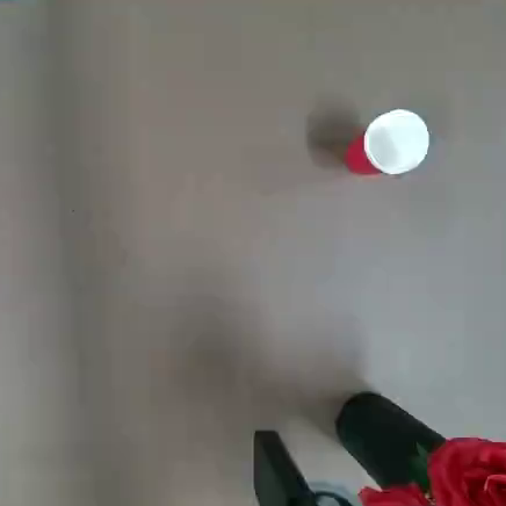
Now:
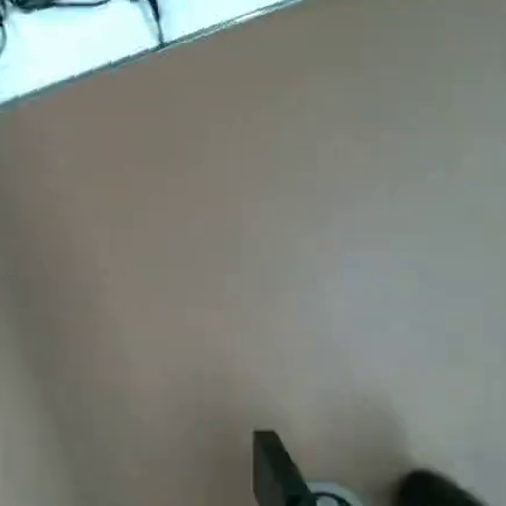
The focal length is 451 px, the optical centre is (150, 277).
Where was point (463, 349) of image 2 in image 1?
[438, 299]
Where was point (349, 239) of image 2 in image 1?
[363, 176]
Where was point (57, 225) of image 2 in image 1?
[113, 100]
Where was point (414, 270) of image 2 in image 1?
[414, 218]
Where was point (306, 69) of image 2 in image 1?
[366, 14]
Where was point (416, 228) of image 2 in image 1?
[425, 180]
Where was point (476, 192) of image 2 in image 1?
[489, 162]
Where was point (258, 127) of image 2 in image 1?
[309, 56]
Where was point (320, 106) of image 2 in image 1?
[369, 50]
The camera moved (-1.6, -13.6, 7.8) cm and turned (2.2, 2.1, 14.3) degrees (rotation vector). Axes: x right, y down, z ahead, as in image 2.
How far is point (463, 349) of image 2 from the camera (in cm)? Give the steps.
In image 1: (438, 299)
Lens distortion: small
Corrected for the turn = (438, 299) rotated by (-2.2, -2.1, -14.3) degrees = (414, 247)
Disparity in y = 247 - 349 = -102 px
Pixels from centre = 247 - 277 = -30 px
Depth = (focal length * move down - pixels from centre * move ahead) / disparity = (451 * (-13.6) - (-30) * 7.8) / (-102) = (-6133.6 - (-234)) / (-102) = -5899.6 / (-102) = 57.8 cm
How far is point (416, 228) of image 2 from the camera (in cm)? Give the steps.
In image 1: (425, 180)
Lens distortion: small
Corrected for the turn = (425, 180) rotated by (-2.2, -2.1, -14.3) degrees = (371, 139)
Disparity in y = 139 - 228 = -89 px
Pixels from centre = 139 - 277 = -138 px
Depth = (focal length * move down - pixels from centre * move ahead) / disparity = (451 * (-13.6) - (-138) * 7.8) / (-89) = (-6133.6 - (-1076.4)) / (-89) = -5057.2 / (-89) = 56.8 cm
